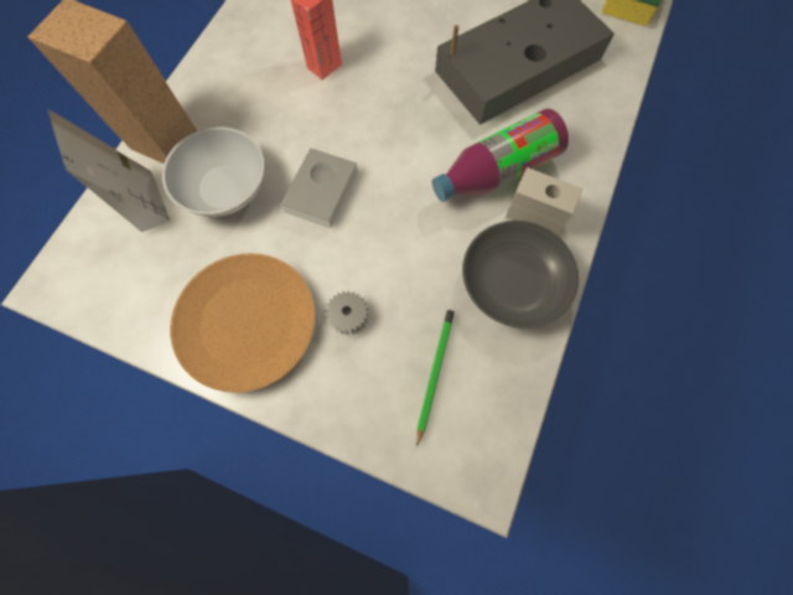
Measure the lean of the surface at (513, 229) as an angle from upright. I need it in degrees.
40
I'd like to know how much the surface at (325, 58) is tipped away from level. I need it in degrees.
89
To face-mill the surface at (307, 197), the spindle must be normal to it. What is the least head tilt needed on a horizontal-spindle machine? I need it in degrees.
90
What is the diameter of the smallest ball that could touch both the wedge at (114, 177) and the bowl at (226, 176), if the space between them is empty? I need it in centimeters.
3
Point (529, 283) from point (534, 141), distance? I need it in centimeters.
16
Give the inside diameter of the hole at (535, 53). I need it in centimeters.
3
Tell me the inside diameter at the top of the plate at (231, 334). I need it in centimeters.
15
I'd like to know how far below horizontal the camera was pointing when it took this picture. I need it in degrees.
72
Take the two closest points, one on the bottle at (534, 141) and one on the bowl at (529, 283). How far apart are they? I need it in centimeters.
4
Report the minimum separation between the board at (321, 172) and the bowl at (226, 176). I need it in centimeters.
3
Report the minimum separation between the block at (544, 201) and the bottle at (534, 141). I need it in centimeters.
1
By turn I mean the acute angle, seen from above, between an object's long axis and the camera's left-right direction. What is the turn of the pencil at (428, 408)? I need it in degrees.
74
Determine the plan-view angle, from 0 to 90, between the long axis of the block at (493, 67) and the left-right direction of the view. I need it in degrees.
32
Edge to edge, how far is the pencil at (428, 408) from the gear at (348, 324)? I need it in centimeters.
8
